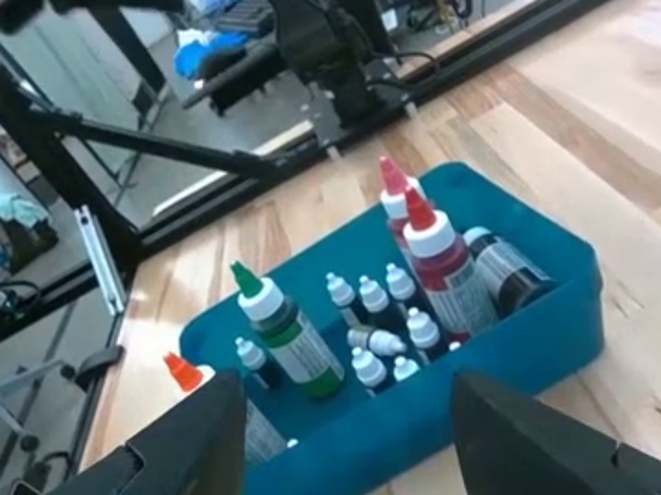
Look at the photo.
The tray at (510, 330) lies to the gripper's right.
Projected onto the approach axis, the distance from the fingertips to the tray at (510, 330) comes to 7.1 in.
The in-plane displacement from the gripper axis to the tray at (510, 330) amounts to 3.9 in right and 2.8 in down.
